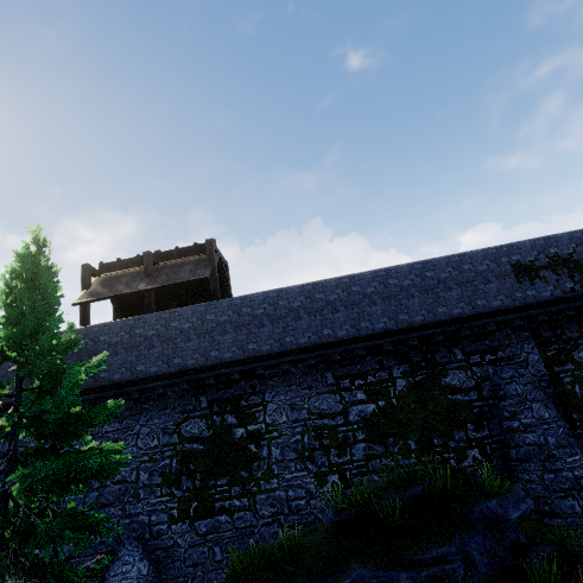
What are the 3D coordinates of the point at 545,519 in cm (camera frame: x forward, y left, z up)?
(1204, -770, -690)

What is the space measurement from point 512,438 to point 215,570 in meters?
11.0

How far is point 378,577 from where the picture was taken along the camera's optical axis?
7.98 m

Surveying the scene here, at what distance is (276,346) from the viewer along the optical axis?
15.0 metres

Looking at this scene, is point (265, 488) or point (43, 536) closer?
point (43, 536)

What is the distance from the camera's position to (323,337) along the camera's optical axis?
1491cm

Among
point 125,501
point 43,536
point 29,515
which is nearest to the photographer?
point 43,536

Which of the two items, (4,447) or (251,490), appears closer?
(251,490)

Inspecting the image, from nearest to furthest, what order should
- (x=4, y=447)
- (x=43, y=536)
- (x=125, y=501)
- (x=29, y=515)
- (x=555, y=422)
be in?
(x=43, y=536) < (x=29, y=515) < (x=555, y=422) < (x=125, y=501) < (x=4, y=447)

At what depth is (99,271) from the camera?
1866cm

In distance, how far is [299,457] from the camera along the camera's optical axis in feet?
46.6

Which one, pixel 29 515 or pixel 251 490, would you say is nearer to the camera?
pixel 29 515

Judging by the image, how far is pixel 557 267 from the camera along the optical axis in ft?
49.1

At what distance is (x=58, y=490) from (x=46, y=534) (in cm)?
86

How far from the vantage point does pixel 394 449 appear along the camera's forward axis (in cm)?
1403

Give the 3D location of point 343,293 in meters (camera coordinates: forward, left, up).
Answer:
(15.36, -2.09, -0.09)

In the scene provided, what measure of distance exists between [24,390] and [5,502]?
2.13 metres

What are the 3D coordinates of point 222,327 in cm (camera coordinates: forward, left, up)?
(1536, 279, -143)

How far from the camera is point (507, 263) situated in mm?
15176

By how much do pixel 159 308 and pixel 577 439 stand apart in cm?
1854

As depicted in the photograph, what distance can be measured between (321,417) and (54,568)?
897 cm

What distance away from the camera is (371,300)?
1518 centimetres

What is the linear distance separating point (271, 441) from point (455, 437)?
6.63m
